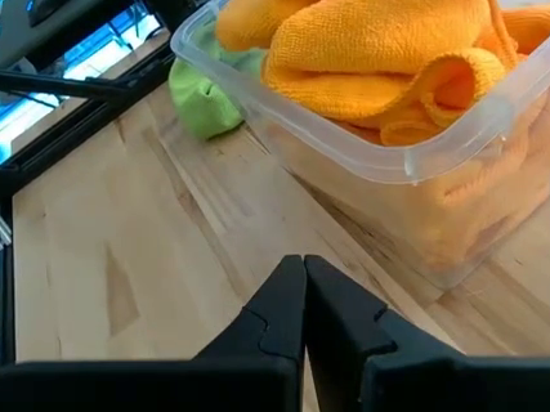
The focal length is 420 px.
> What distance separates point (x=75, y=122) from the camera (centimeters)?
The camera is separated from point (x=75, y=122) by 63.1 centimeters.
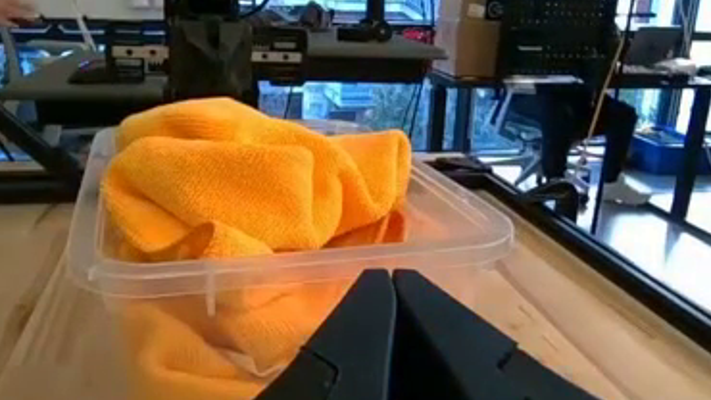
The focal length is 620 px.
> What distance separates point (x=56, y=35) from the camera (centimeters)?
The camera is separated from point (x=56, y=35) by 308.4 centimeters.
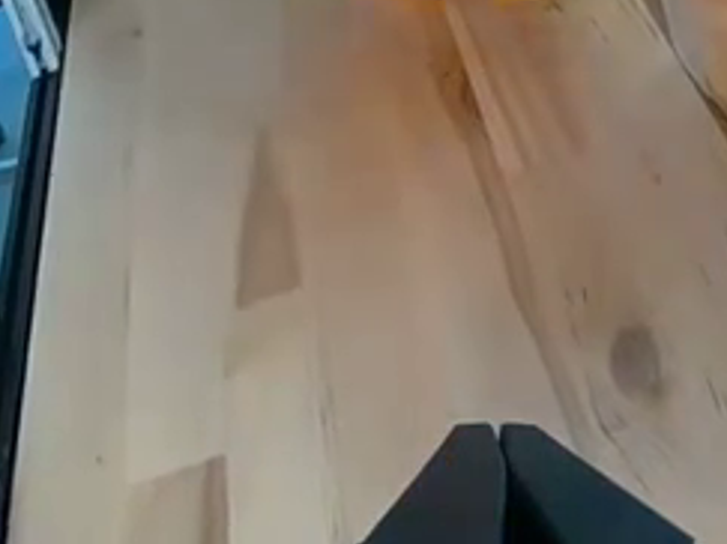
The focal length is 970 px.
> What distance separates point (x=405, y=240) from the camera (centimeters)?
The camera is separated from point (x=405, y=240) by 40.9 centimeters.
